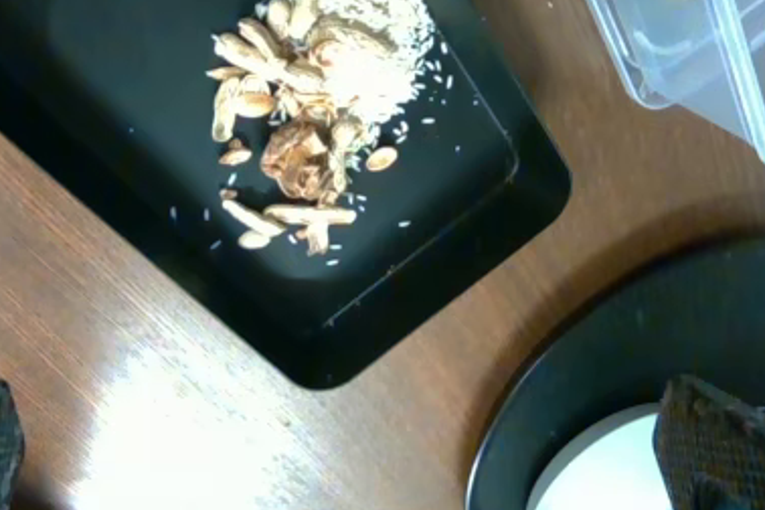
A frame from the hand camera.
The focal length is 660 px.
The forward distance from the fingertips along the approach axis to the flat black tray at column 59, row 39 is 21 centimetres.
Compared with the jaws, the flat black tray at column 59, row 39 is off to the left.
